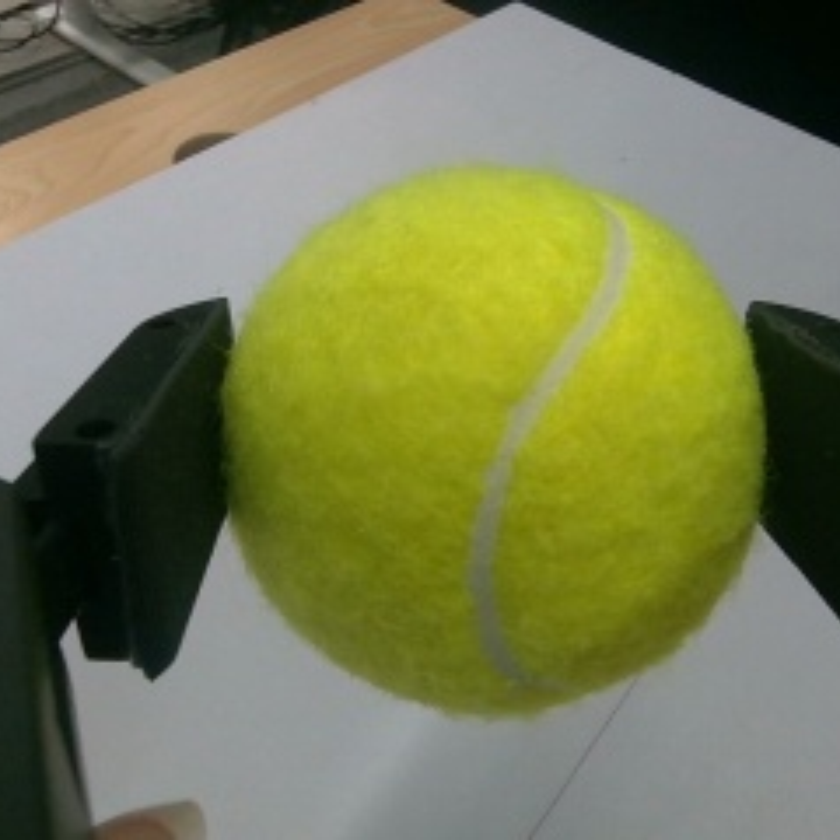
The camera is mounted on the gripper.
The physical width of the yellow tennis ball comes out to 6.5 cm.
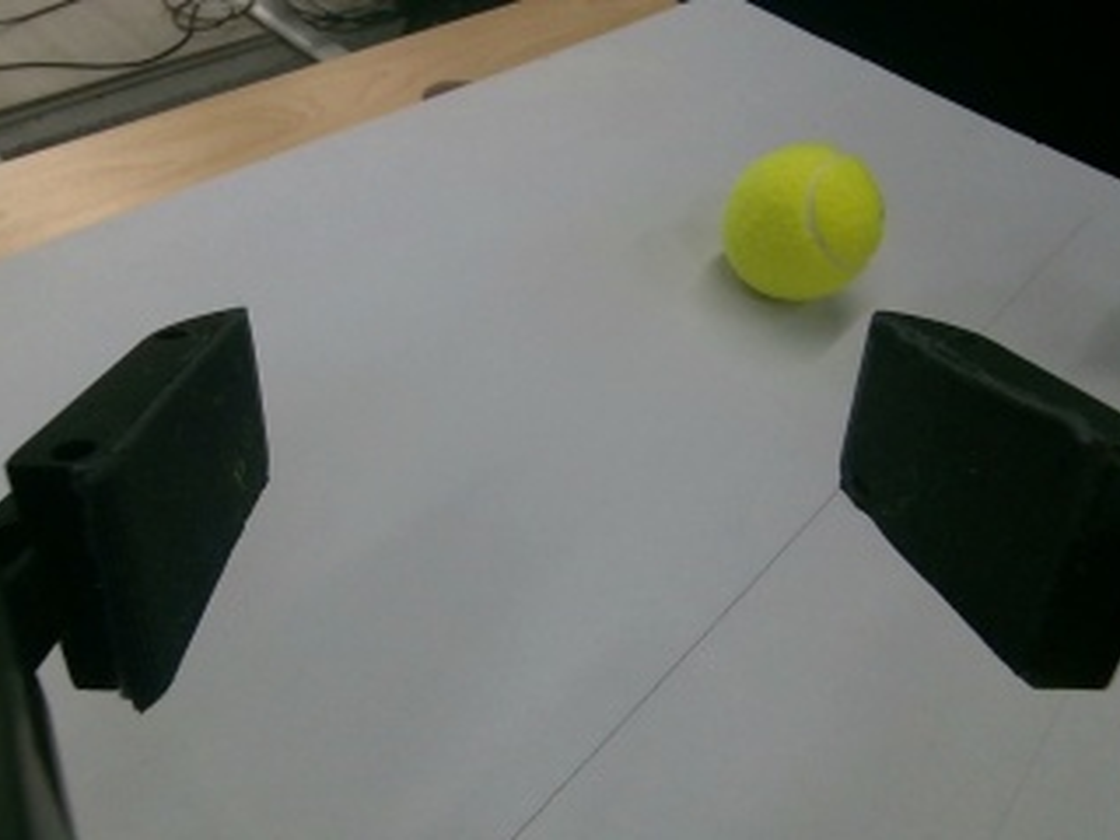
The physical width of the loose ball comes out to 6.4 cm.
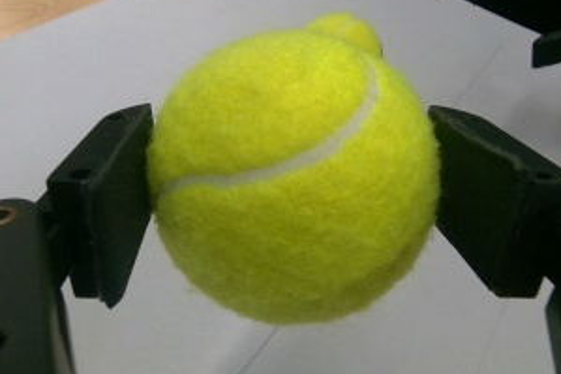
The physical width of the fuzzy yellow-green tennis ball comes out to 6.4 cm.
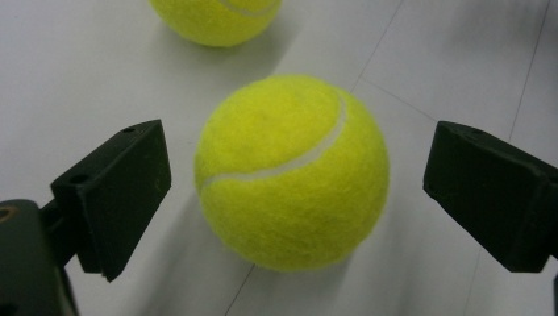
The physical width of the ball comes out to 5.9 cm.
